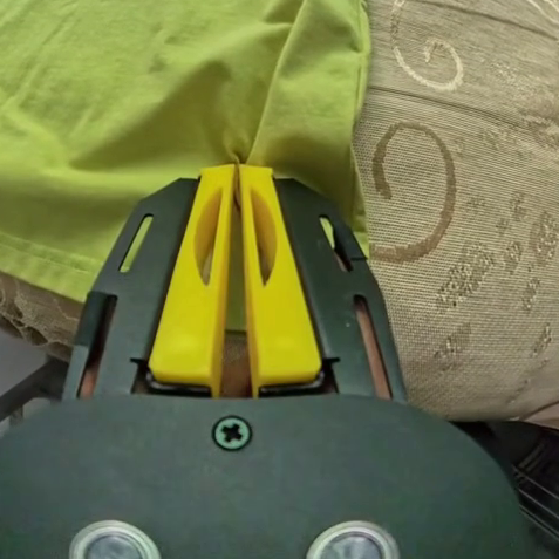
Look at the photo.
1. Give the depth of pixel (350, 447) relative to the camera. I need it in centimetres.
5.4 centimetres, roughly.
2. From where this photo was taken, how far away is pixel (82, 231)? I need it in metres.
0.161 metres or so.
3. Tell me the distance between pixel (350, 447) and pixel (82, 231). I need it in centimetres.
It's about 17.0 centimetres.
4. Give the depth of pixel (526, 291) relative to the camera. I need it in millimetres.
Depth: 180 millimetres.
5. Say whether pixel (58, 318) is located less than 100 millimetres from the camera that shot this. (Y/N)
N
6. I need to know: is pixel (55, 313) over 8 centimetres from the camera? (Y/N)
Y
